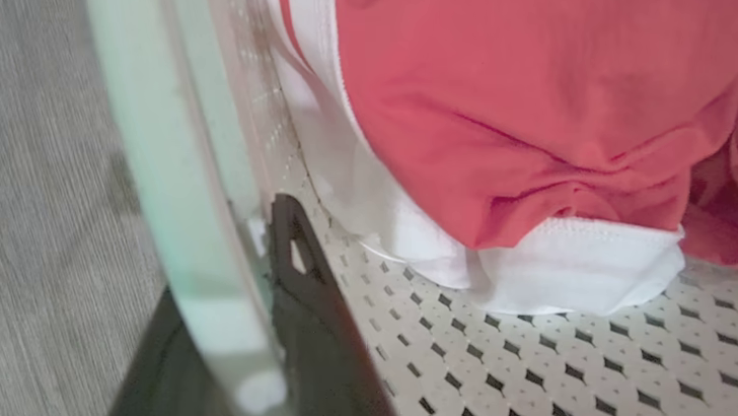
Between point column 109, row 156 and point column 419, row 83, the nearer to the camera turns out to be point column 419, row 83.
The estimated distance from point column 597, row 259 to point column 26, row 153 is 37.9 cm.
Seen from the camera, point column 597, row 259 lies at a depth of 20.7 cm.
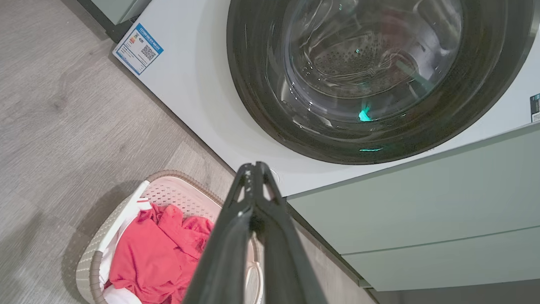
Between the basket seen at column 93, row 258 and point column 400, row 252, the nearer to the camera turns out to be the basket seen at column 93, row 258.
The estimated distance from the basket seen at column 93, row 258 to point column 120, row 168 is 24.4 cm.
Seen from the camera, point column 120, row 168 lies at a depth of 49.3 cm.
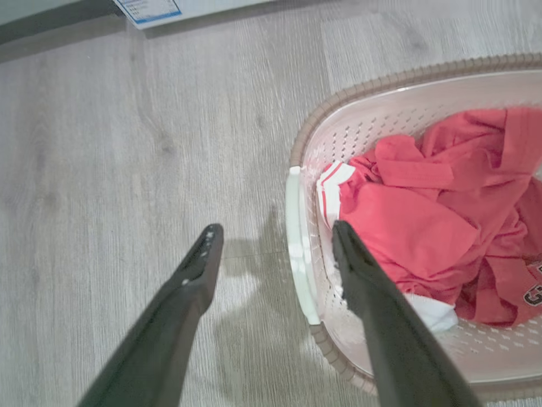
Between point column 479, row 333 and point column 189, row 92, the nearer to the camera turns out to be point column 479, row 333.
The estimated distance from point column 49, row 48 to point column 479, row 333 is 71.4 cm.
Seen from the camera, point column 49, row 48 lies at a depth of 45.9 cm.
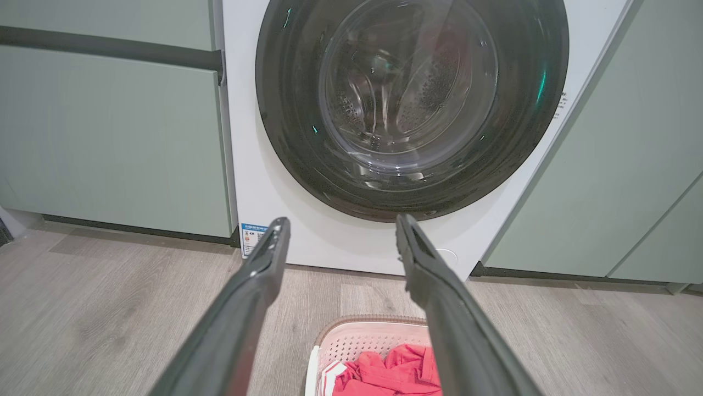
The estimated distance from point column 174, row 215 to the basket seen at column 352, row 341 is 48.1 cm.
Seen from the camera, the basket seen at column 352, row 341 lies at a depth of 48.0 cm.
